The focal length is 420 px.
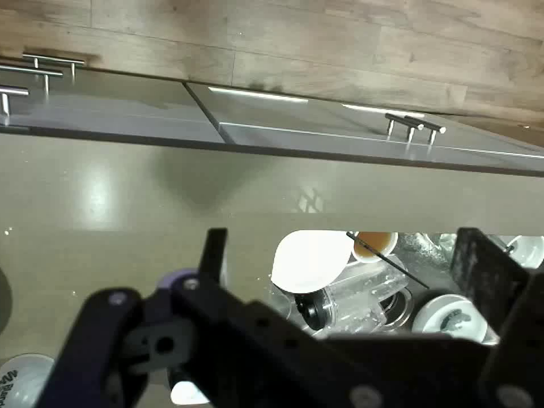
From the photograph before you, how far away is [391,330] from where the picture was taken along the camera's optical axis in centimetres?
87.2

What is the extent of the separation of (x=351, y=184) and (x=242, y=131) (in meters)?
0.157

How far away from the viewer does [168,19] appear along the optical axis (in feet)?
3.378

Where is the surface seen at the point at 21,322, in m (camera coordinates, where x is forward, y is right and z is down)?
(0.469, -0.285, 0.135)

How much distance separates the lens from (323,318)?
733 mm

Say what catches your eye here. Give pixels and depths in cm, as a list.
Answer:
- counter [42,181]: 41.9 cm

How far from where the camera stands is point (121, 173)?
438mm

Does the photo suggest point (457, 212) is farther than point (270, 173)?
Yes

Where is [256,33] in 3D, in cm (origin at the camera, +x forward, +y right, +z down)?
(110.2, -4.0, -45.3)

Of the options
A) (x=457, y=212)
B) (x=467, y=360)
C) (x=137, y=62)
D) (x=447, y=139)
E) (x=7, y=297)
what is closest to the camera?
(x=467, y=360)

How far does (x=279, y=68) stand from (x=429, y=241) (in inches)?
24.80

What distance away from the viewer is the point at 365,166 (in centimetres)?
51.8

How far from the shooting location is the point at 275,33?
1.115 metres

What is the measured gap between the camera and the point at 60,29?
3.189 feet

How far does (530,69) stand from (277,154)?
1298 mm

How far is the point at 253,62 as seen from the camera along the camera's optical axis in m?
1.128

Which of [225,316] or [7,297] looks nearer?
[225,316]

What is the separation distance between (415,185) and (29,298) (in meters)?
0.487
